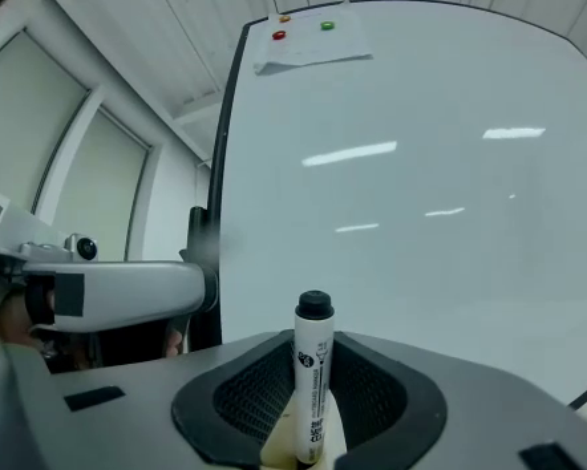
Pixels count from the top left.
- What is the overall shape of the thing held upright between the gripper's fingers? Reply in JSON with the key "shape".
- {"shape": "cylinder"}
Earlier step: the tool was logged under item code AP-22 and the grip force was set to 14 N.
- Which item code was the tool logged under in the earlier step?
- Item code AP-22
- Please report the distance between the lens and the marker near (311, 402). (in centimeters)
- ~9.0 centimeters
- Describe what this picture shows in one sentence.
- A gripper holds a white marker with a black cap upright in front of a large whiteboard, with a sheet of paper pinned near the top and part of another device at the left.
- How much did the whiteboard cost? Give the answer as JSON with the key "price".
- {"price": "can't tell from the photo"}
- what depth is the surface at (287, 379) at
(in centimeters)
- ~9.1 centimeters
